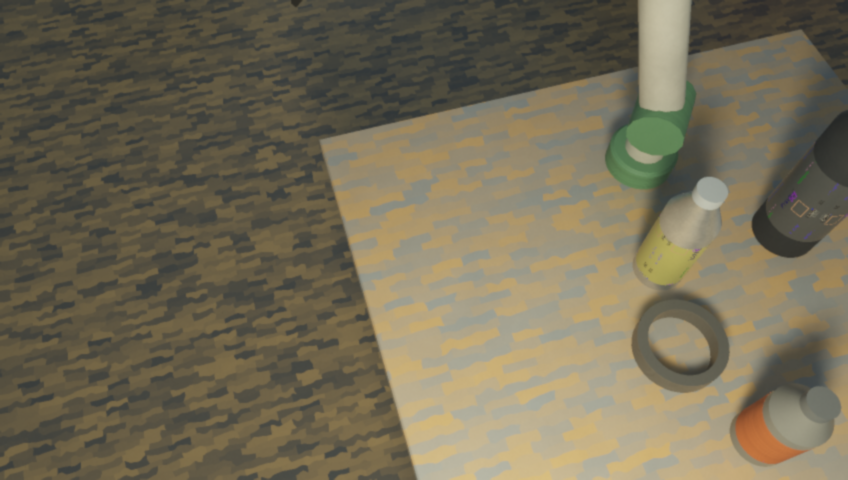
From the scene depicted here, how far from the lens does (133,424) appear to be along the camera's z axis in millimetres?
1351

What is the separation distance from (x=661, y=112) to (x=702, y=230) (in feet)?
0.500

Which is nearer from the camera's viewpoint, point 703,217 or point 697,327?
point 703,217

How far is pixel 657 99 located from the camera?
0.761m

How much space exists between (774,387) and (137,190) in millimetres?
1377

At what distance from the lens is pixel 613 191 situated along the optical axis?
0.876m

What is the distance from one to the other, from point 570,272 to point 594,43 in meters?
1.220

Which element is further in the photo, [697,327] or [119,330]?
[119,330]

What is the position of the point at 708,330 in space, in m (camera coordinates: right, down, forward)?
(0.316, 0.100, 0.771)

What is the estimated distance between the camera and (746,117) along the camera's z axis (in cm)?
93.8

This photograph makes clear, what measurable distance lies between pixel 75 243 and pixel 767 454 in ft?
4.650

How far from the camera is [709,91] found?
959 mm

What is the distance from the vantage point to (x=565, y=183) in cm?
88.0

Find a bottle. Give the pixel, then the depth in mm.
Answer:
[785, 424], 638 mm

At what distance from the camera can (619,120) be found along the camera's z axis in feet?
3.055

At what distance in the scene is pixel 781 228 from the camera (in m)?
0.801

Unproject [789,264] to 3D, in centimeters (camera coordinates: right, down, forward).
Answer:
(43.7, 2.9, 83.1)

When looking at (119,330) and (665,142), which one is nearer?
(665,142)
